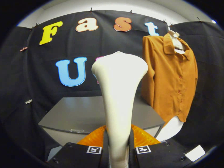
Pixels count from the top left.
I'm trying to figure out if the grey table near (x=75, y=113) or the cream-white garment steamer near (x=118, y=95) is closer to the camera. Which? the cream-white garment steamer
I'm trying to figure out if the orange-brown button-up shirt near (x=173, y=79) or pixel (x=66, y=43) is closer to the camera. Which? the orange-brown button-up shirt near (x=173, y=79)
I'm trying to figure out if the white rounded form near (x=171, y=128) or pixel (x=87, y=125) is closer to the camera. Which? pixel (x=87, y=125)
I'm trying to figure out if pixel (x=164, y=140) or pixel (x=183, y=48) is closer to the camera. Which? pixel (x=183, y=48)
I'm trying to figure out if pixel (x=75, y=58) or pixel (x=125, y=135) is closer to the camera. Which? pixel (x=125, y=135)
